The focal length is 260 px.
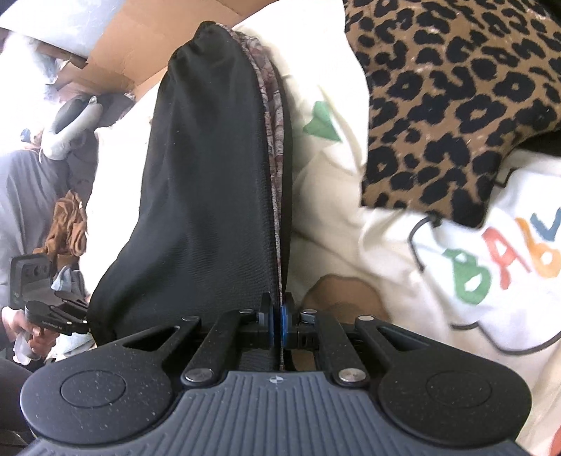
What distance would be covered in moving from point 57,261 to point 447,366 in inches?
35.37

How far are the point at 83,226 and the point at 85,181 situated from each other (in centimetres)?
13.4

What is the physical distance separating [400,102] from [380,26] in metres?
0.07

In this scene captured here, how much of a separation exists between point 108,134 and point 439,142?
0.80 m

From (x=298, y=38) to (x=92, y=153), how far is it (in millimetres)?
688

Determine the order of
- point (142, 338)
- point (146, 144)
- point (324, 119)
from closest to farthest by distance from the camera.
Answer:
1. point (142, 338)
2. point (324, 119)
3. point (146, 144)

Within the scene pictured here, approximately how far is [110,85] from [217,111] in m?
0.78

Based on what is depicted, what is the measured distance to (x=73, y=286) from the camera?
56.2cm

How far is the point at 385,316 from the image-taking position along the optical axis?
0.541 feet

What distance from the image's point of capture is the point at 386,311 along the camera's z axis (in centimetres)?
16.5

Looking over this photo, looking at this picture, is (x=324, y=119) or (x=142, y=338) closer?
(x=142, y=338)

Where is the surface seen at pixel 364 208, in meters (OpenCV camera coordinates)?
(0.063, -0.021, 0.186)

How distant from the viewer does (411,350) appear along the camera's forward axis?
0.07 m

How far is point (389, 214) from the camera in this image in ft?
0.57

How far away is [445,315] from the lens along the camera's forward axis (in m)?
0.15

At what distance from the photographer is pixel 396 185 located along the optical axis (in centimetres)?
16.8

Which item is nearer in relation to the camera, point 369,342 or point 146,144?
point 369,342

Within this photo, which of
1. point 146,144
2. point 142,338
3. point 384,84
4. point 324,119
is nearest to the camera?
point 142,338

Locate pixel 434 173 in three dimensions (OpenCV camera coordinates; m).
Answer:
(0.104, -0.042, 0.150)

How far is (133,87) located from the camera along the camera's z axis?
654 mm

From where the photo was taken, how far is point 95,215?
56.2cm

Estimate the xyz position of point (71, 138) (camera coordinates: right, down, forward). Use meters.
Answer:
(-0.660, -0.311, 0.577)

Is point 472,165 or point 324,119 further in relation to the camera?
point 324,119
